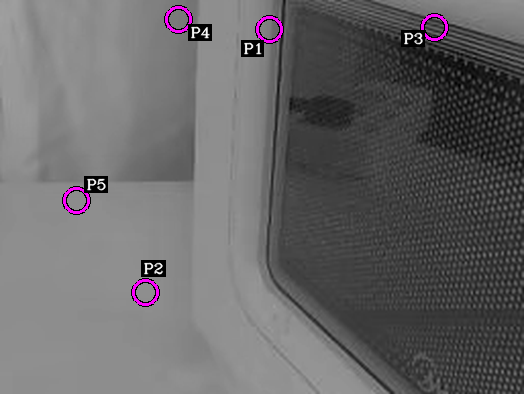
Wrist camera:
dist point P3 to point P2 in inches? 11.1
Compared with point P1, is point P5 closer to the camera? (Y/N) N.
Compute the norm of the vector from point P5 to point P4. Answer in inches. 7.0
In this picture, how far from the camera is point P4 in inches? 26.0
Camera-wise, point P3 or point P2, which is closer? point P3
